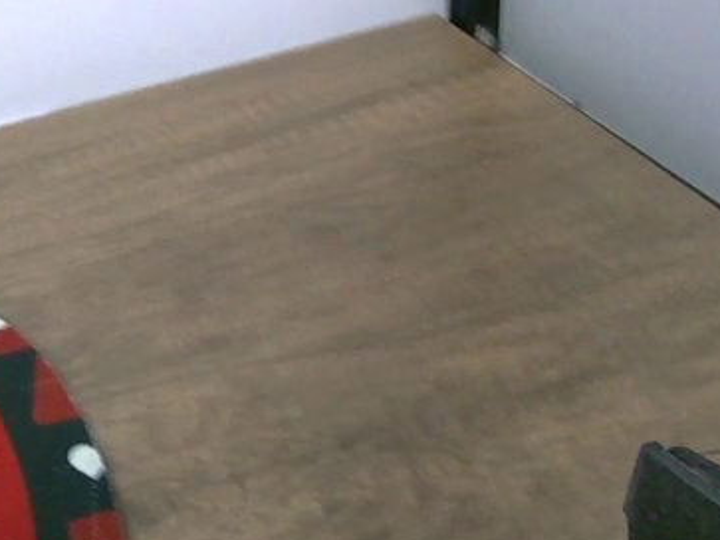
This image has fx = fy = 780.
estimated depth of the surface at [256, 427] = 0.258 m
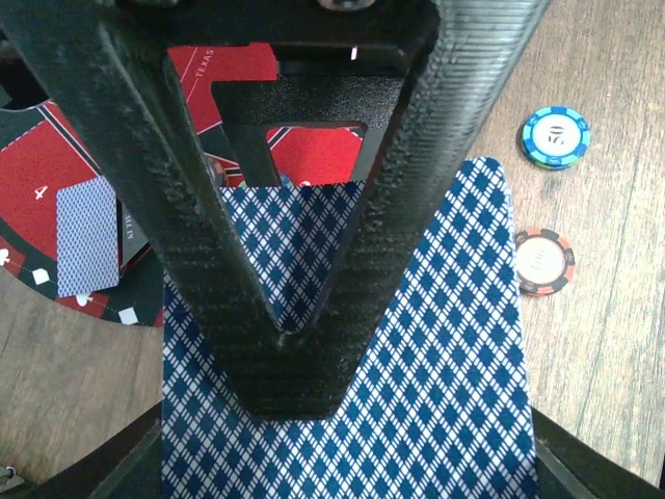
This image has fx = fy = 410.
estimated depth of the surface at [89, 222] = 0.302 m
